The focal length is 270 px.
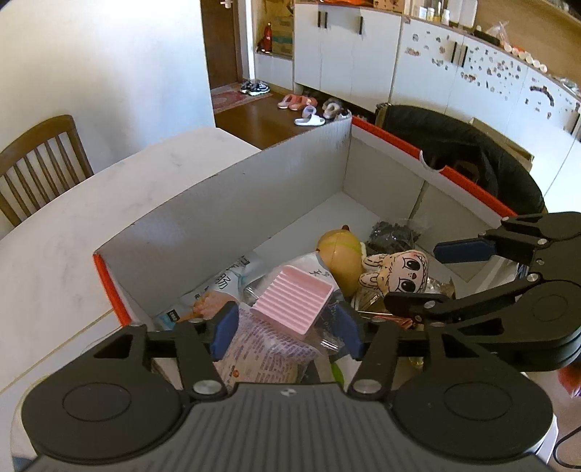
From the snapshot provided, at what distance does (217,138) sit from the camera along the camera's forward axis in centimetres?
44.5

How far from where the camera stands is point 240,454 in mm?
39

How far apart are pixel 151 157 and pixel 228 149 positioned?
0.456 ft

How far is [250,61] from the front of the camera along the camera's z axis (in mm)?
2413

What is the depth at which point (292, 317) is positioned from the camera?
6.46 inches

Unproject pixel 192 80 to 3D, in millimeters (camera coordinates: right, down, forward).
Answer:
(-407, -689, 964)

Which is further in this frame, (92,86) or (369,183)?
(92,86)

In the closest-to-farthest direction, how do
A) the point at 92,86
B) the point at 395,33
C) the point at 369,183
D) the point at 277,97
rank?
1. the point at 369,183
2. the point at 92,86
3. the point at 395,33
4. the point at 277,97

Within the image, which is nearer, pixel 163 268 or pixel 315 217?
pixel 163 268

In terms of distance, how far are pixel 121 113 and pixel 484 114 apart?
1.85 m

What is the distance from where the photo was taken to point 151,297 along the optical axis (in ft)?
0.70

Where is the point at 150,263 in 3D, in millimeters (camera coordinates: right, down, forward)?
(-108, 17, 194)

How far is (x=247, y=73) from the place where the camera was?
2535mm

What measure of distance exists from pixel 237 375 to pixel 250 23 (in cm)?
301.0

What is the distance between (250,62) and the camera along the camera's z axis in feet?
7.94

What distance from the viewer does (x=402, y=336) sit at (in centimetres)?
8.9

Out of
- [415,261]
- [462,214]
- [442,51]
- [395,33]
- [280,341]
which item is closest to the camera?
[280,341]

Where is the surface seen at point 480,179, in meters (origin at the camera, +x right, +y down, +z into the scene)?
(0.380, -0.123, 0.425)

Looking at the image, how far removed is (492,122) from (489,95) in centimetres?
16.3

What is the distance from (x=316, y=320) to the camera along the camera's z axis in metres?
0.17

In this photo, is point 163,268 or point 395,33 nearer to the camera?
point 163,268

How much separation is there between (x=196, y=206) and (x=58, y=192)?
3.489 feet

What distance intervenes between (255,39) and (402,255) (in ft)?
9.69
